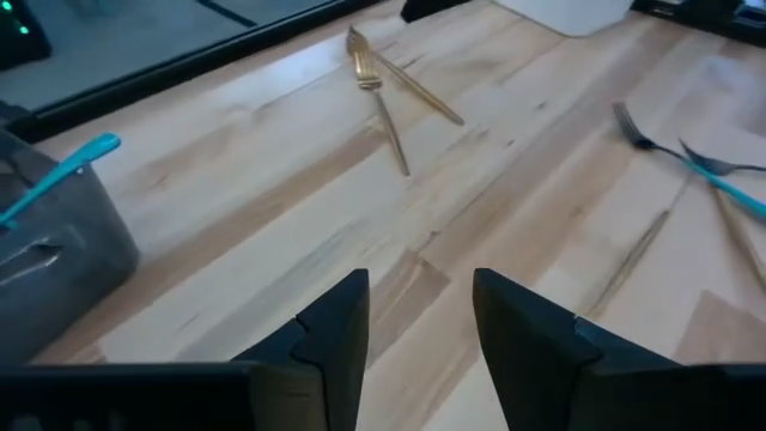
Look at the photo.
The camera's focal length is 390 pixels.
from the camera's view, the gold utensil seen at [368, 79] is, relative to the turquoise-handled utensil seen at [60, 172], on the right.
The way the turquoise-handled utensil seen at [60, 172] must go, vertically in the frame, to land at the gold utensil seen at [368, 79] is up.
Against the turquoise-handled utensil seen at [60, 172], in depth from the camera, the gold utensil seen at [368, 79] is farther.
